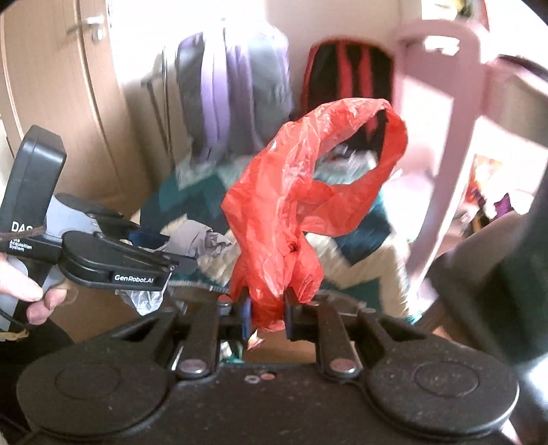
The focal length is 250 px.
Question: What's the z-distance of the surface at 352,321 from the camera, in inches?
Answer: 3.3in

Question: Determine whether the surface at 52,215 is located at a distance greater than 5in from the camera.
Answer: yes

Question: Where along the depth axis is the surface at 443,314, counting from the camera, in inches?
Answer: 12.2in

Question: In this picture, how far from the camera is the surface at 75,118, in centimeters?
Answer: 75.3cm

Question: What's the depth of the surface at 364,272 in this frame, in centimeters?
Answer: 50.6cm

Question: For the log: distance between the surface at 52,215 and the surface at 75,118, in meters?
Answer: 0.972m

